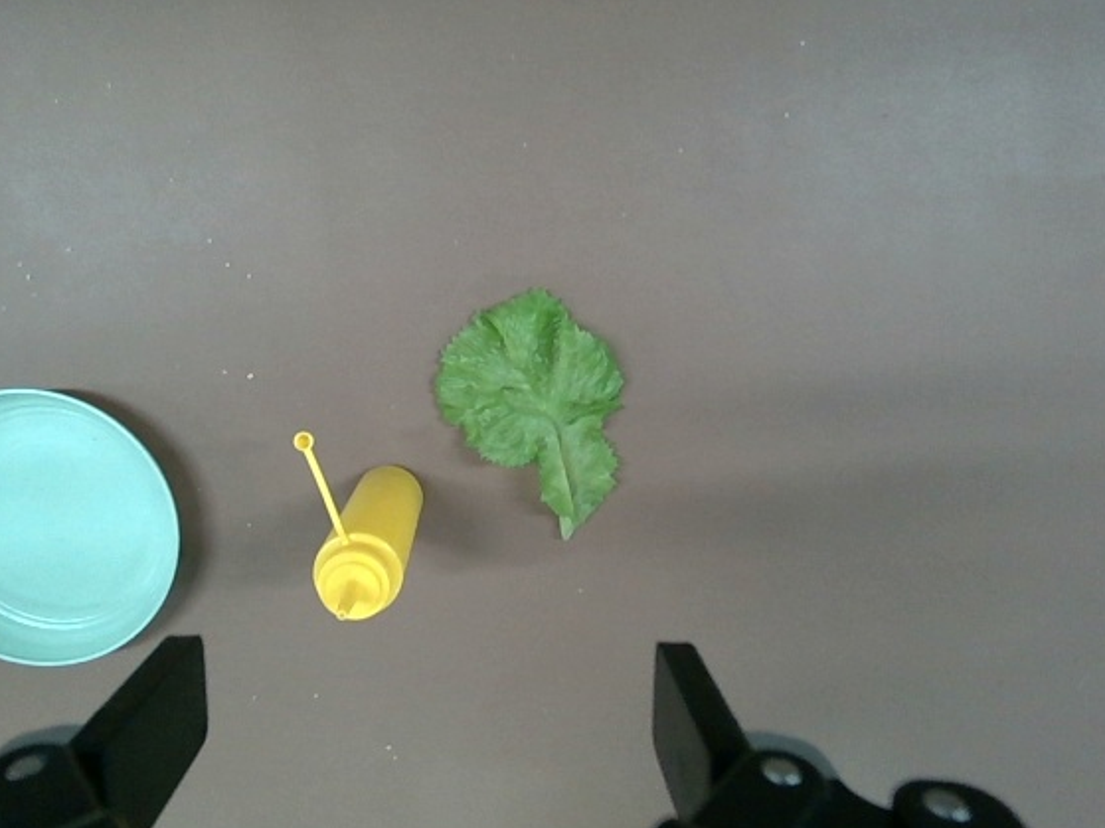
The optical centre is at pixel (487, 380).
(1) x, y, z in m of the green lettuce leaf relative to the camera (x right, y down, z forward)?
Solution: (0.028, 0.001, 0.522)
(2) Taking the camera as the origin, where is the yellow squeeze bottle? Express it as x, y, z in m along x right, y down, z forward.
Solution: (-0.065, 0.094, 0.394)
